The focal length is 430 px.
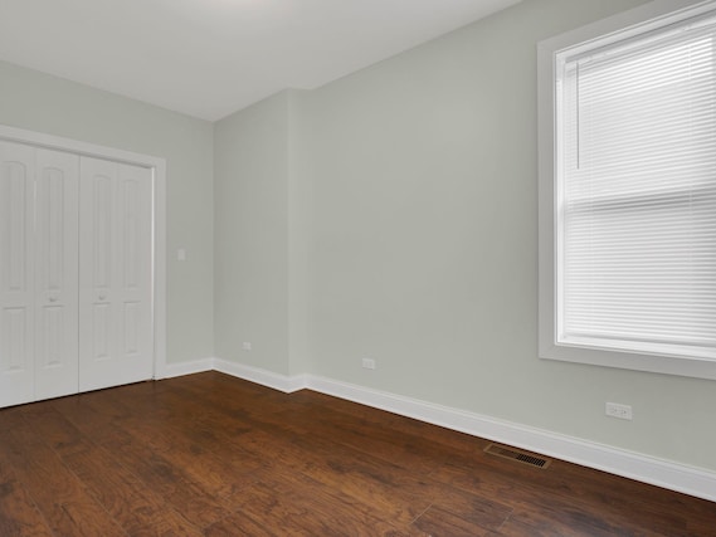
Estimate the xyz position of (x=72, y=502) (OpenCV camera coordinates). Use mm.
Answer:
(-1445, 1184, 2139)

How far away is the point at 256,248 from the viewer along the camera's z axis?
14.7 ft

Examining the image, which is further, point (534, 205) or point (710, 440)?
point (534, 205)

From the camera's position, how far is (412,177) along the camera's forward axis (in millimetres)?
3383

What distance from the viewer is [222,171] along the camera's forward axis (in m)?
4.92

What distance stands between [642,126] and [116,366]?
4.78 meters

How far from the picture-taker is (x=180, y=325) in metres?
4.72

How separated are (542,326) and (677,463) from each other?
952 mm

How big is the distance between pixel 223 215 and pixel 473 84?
3.09 meters

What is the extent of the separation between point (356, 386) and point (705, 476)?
239 cm

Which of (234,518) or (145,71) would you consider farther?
(145,71)

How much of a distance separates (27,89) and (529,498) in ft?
16.0

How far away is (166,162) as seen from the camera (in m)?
4.62

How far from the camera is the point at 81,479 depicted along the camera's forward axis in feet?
7.76

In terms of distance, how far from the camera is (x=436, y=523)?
198 cm

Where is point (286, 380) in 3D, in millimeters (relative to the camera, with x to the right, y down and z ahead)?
(-688, 1071, 4073)

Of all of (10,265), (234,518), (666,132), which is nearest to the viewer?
(234,518)

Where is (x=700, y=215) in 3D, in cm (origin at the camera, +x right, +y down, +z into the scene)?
(181, -28, 229)

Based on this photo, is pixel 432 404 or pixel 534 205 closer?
pixel 534 205

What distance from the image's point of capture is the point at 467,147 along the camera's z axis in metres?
3.07

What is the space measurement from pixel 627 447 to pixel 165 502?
8.25 ft

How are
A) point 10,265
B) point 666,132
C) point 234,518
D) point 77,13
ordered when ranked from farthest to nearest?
point 10,265 → point 77,13 → point 666,132 → point 234,518

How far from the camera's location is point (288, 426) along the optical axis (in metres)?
3.18
